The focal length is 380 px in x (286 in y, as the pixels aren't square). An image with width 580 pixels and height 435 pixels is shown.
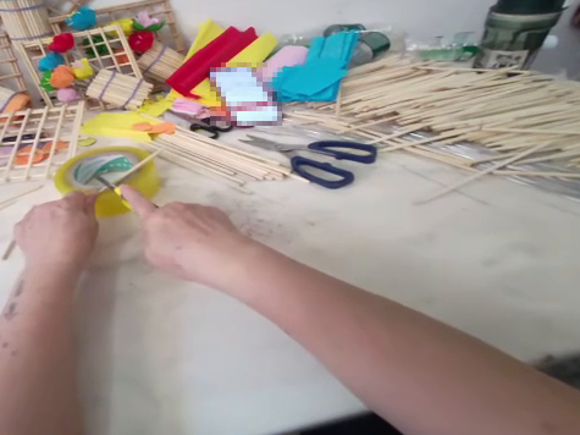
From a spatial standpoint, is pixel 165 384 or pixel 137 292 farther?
pixel 137 292

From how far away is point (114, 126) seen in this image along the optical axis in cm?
55.3

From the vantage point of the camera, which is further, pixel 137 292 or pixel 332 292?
pixel 137 292

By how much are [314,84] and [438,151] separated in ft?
0.756

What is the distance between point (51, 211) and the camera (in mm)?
326

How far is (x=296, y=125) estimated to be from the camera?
575mm

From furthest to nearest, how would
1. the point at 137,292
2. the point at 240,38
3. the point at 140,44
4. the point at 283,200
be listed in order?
1. the point at 240,38
2. the point at 140,44
3. the point at 283,200
4. the point at 137,292

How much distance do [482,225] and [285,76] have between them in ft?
1.291

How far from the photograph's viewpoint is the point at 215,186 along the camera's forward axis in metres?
0.467

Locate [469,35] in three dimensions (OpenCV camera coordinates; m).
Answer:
(0.329, -0.436, 0.746)

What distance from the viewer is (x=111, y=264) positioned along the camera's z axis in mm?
375

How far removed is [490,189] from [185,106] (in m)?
0.406

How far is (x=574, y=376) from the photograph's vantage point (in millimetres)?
1227

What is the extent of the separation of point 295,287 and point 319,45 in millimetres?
643

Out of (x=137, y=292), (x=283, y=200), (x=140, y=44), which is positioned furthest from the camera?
(x=140, y=44)

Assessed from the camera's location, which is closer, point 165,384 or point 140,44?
point 165,384

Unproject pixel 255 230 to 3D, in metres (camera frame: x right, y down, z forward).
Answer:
(-0.036, 0.018, 0.423)

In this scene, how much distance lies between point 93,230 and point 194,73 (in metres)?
0.402

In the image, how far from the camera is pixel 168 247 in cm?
29.8

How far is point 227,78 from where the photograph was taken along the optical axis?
59.9 cm

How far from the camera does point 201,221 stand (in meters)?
0.315

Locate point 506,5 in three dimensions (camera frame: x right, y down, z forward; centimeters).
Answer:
(32.1, -41.3, 60.6)

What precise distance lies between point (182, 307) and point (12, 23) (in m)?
0.619
